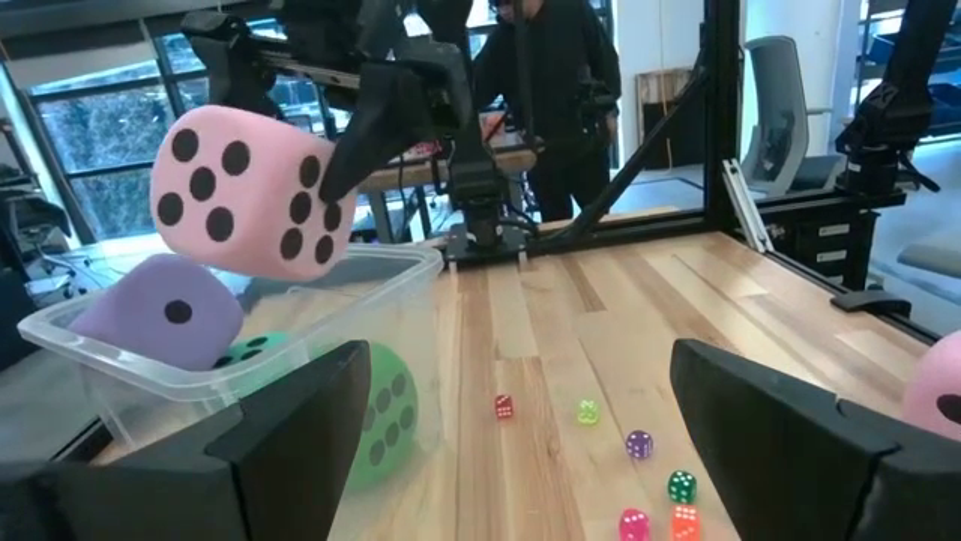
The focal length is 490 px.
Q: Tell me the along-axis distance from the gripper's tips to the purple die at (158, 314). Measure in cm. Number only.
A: 18.1
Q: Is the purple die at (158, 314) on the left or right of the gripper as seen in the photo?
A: left
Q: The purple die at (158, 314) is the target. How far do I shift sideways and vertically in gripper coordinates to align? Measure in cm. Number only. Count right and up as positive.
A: (-21.7, -7.2)
